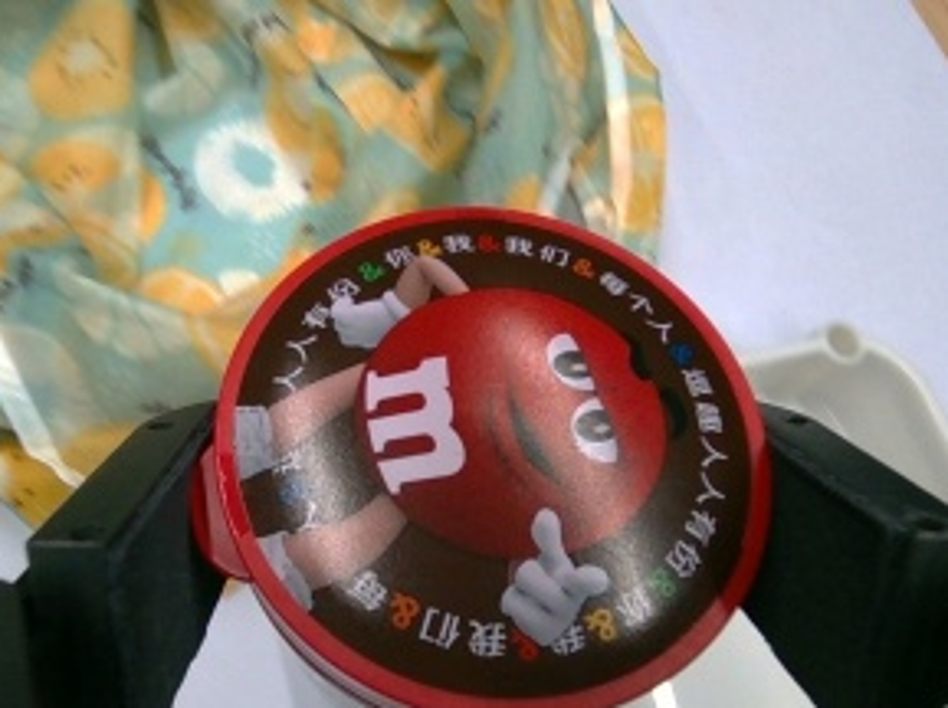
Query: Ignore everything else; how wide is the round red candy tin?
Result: Approx. 6.4 cm
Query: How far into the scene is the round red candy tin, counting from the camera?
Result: Approx. 8.0 cm
